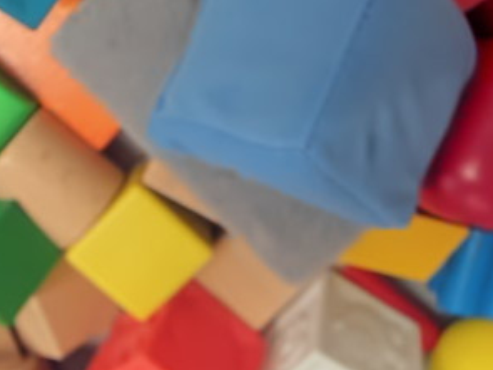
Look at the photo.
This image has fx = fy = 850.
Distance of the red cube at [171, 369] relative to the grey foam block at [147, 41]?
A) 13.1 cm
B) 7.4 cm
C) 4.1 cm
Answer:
A)
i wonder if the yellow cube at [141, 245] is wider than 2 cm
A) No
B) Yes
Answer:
B)
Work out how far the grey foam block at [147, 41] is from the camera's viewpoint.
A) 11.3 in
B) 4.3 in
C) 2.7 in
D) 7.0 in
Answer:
A)
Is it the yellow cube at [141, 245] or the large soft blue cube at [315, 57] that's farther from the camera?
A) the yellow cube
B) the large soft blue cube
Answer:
A)
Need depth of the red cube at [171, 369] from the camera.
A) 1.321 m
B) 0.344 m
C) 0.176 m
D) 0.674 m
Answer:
B)
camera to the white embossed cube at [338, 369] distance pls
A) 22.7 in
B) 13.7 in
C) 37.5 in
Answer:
B)
